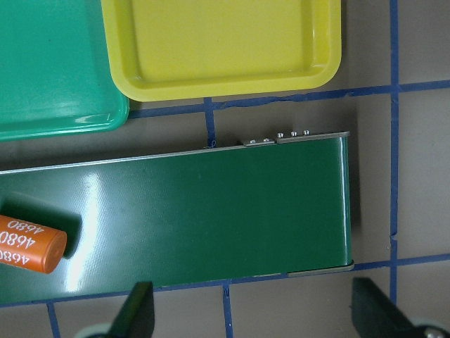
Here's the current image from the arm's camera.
### Which way is the orange cylinder seen at (33, 246) from the gripper, left or right?
(1) right
(2) left
(2) left

### How far does the TCP still need to travel forward to reach the level of the orange cylinder seen at (33, 246)?
(1) 36.7 cm
(2) 8.4 cm
(3) 17.6 cm
(3) 17.6 cm

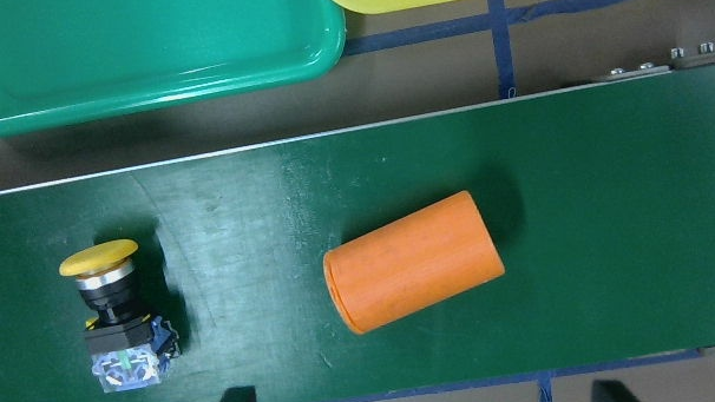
### Which way is the orange cylinder seen at (426, 257) from the gripper, left or right?
(1) right
(2) left
(1) right

### How far does the TCP still need to travel forward to reach the level of the orange cylinder seen at (426, 257)?
(1) 6.8 cm
(2) 10.8 cm
(2) 10.8 cm

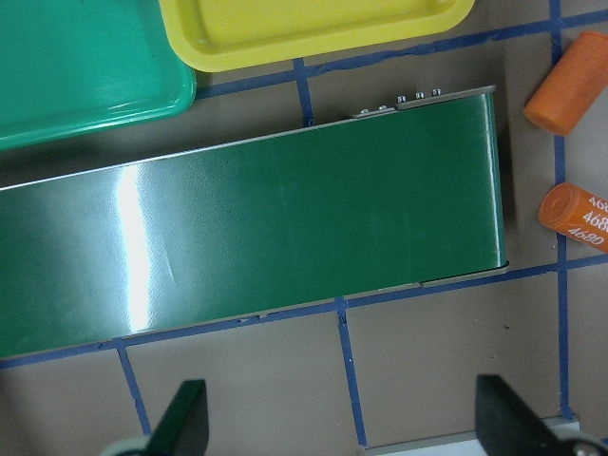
### Which way is the orange cylinder seen at (571, 211) from the gripper, left or right?
(1) left
(2) right
(2) right

### How far does the TCP still need to travel forward to reach the level of the orange cylinder seen at (571, 211)?
(1) 13.6 cm
(2) 26.3 cm
(2) 26.3 cm

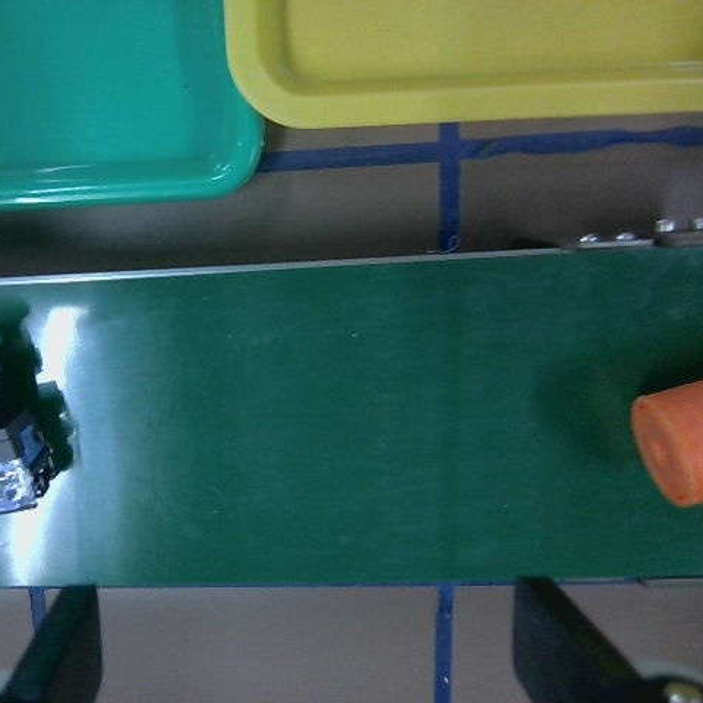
### Which way is the orange cylinder seen at (677, 418) from the gripper, left or right?
(1) right
(2) left
(1) right

### How far does the TCP still need to travel forward to reach the level of the orange cylinder seen at (677, 418)?
(1) 12.7 cm
(2) 4.6 cm
(3) 6.5 cm
(4) 9.1 cm
(4) 9.1 cm

